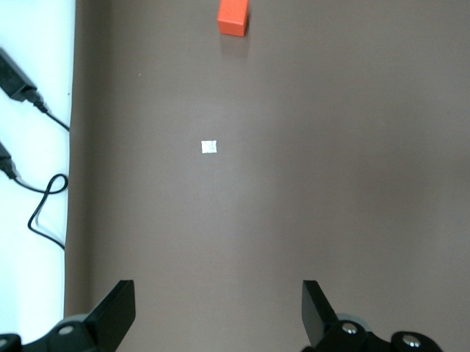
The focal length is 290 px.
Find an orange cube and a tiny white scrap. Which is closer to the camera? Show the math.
Orange cube: pixel (233, 17), depth: about 50.7 cm
Tiny white scrap: pixel (209, 146), depth: about 56.8 cm
Comparison: 50.7 < 56.8
Answer: orange cube
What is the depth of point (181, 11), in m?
0.557
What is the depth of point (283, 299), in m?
0.577
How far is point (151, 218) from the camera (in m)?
0.575
